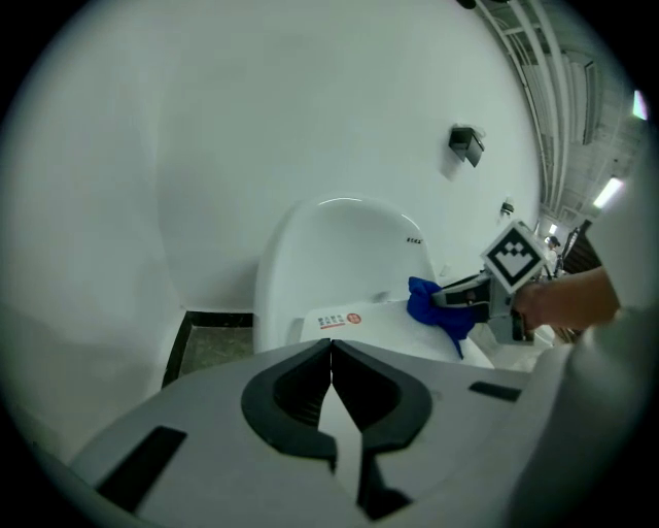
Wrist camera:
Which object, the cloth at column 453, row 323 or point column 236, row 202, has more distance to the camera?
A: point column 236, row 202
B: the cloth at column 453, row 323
A
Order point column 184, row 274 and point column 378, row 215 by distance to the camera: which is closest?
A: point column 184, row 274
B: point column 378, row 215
B
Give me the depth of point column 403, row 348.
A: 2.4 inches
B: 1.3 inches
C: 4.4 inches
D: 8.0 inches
D
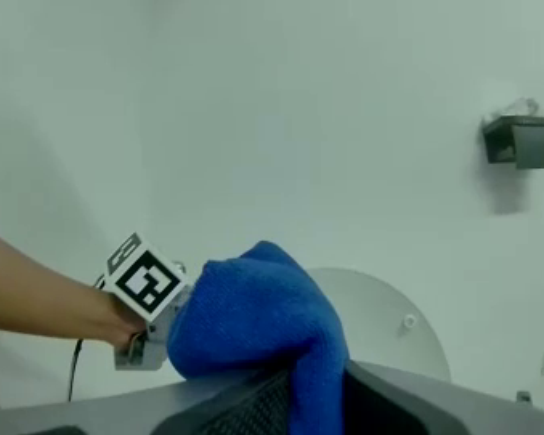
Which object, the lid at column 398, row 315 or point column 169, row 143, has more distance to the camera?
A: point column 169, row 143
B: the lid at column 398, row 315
A
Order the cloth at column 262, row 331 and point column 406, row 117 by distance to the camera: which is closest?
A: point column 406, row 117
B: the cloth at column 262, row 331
B
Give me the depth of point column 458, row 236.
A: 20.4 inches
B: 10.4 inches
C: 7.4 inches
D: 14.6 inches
A
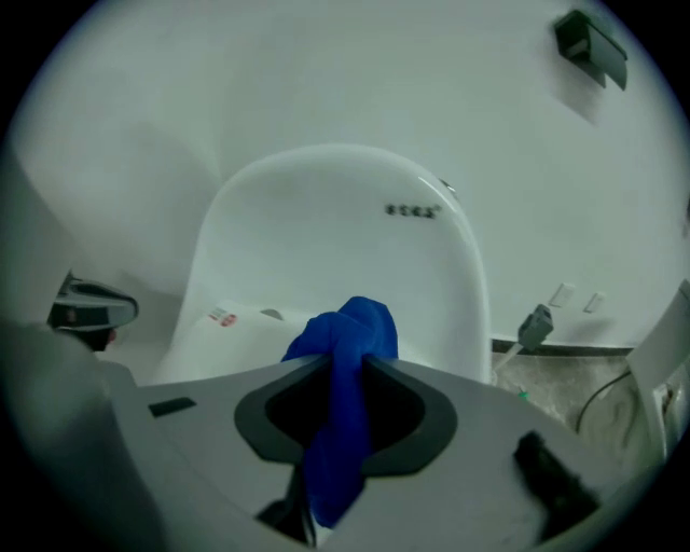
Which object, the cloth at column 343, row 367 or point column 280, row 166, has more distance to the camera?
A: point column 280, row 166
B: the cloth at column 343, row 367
A
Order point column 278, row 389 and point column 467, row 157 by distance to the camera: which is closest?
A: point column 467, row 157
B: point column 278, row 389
B
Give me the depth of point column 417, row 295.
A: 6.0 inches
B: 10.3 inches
A
